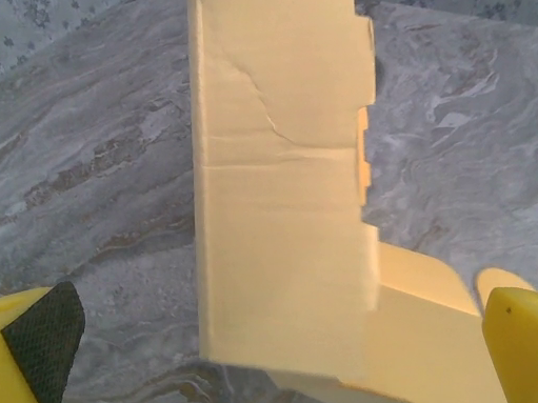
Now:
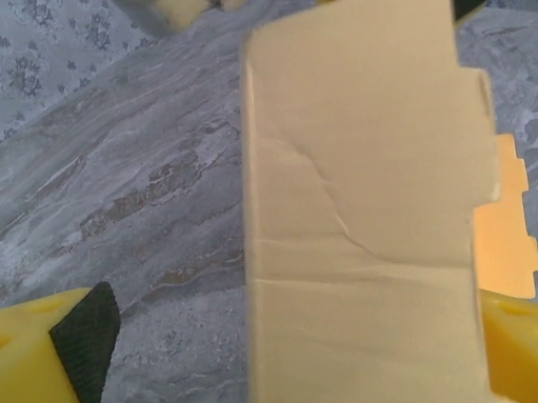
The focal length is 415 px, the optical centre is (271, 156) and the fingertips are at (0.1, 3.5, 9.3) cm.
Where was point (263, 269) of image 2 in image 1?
[210, 159]
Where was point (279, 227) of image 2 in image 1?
[223, 127]
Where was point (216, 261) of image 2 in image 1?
[160, 225]
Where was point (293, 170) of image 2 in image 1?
[234, 84]
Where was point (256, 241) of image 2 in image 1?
[204, 138]
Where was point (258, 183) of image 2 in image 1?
[206, 94]
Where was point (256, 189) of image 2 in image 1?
[204, 99]
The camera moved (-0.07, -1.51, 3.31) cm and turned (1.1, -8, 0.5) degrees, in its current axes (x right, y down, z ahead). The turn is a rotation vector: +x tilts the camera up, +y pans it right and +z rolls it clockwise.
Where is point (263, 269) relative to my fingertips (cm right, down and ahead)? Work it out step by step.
Same point in image 1: (210, 159)
Lens distortion: small
With the camera's turn undone = (210, 159) rotated by (-1.1, 8, -0.5) degrees = (268, 167)
Parallax in y = 167 - 269 = -102 px
Pixels from centre = 167 - 156 = 11 px
Depth = (focal length * move down - pixels from centre * move ahead) / parallax = (415 * (-1.51) - 11 * 3.31) / (-102) = (-626.65 - 36.41) / (-102) = -663.06 / (-102) = 6.5 cm
Right of the camera = (x - centre x) * depth / focal length = (263 - 271) * 6.5 / 415 = -0.1 cm
Down from the camera = (y - centre y) * depth / focal length = (269 - 156) * 6.5 / 415 = 1.8 cm
From the fingertips = (right, down, depth) - fingertips = (-0.1, 1.8, 6.5) - (0.1, 3.5, 9.3) = (-0.2, -1.7, -2.8) cm
If I closed now, would that point be between the fingertips? no
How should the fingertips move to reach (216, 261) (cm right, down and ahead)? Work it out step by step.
Same point in image 1: (160, 225)
Lens distortion: small
With the camera's turn undone = (160, 225) rotated by (-1.1, 8, -0.5) degrees = (221, 232)
Parallax in y = 232 - 261 = -29 px
Pixels from centre = 232 - 156 = 76 px
Depth = (focal length * move down - pixels from centre * move ahead) / parallax = (415 * (-1.51) - 76 * 3.31) / (-29) = (-626.65 - 251.56) / (-29) = -878.21 / (-29) = 30.3 cm
Right of the camera = (x - centre x) * depth / focal length = (216 - 271) * 30.3 / 415 = -4.0 cm
Down from the camera = (y - centre y) * depth / focal length = (261 - 156) * 30.3 / 415 = 7.7 cm
From the fingertips = (right, down, depth) - fingertips = (-4.0, 7.7, 30.3) - (0.1, 3.5, 9.3) = (-4.1, 4.2, 21.0) cm
If I closed now, would that point be between the fingertips? no
